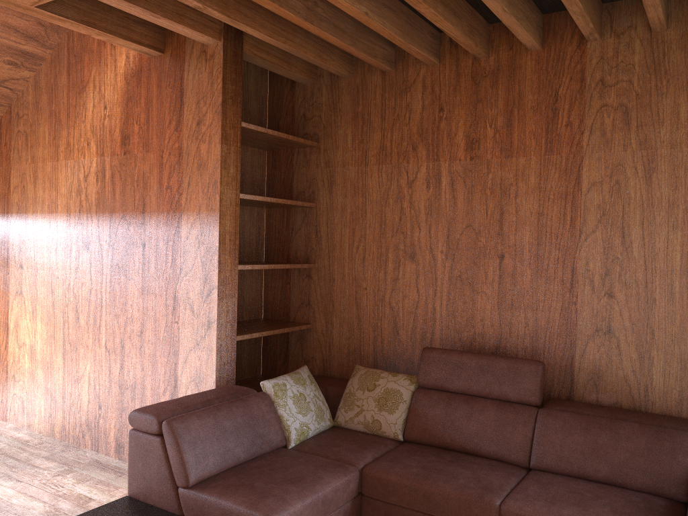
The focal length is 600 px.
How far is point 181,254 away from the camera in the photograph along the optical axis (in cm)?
317

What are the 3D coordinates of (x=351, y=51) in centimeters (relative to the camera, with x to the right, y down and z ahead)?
(-1, -110, 311)

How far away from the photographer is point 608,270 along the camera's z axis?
283 centimetres

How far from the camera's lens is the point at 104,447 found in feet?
11.6

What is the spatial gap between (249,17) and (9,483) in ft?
8.71

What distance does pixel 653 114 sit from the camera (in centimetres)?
273

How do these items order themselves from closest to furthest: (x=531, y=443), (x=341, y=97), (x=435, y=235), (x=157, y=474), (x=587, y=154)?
(x=157, y=474), (x=531, y=443), (x=587, y=154), (x=435, y=235), (x=341, y=97)

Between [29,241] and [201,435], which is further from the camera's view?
[29,241]

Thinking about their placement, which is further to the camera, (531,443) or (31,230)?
(31,230)

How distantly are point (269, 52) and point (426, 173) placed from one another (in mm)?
1111

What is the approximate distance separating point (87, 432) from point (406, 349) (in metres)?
2.01

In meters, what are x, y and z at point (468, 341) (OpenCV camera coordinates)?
(0.62, 0.43, 3.21)

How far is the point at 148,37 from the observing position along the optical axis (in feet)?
10.3

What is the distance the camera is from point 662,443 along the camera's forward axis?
244 cm

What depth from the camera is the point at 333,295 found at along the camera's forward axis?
367 centimetres

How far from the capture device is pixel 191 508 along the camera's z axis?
2.33 m

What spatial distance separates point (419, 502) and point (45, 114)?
3276mm

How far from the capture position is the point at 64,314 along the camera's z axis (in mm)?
3737

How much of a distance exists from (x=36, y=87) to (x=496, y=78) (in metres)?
2.92

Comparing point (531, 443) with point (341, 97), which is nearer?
point (531, 443)

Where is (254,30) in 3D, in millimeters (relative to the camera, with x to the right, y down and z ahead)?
(-472, -1102, 2844)

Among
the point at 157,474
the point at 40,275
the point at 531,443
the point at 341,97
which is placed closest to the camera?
the point at 157,474

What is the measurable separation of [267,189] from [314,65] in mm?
850
